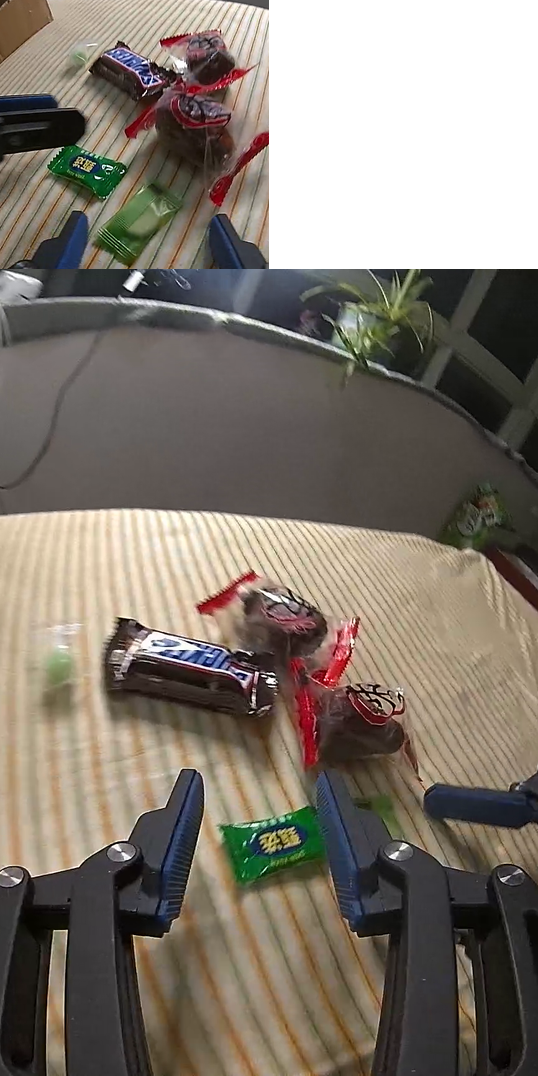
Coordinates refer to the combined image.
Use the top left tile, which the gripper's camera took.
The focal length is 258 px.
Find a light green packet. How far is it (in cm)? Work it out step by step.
Position in the image: (138, 223)
Endpoints: (109, 253), (166, 189)
Apparent span = √((166 - 109)² + (253 - 189)²) = 86 px
Physical span ≈ 4.7 cm
Depth = focal length · physical span / apparent span = 258 · 4.7 / 86 = 14.1 cm
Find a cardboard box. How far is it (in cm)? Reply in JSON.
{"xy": [0, 25], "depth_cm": 24.0}
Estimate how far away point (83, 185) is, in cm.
14.7
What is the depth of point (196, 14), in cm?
24.9
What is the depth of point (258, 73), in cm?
18.5
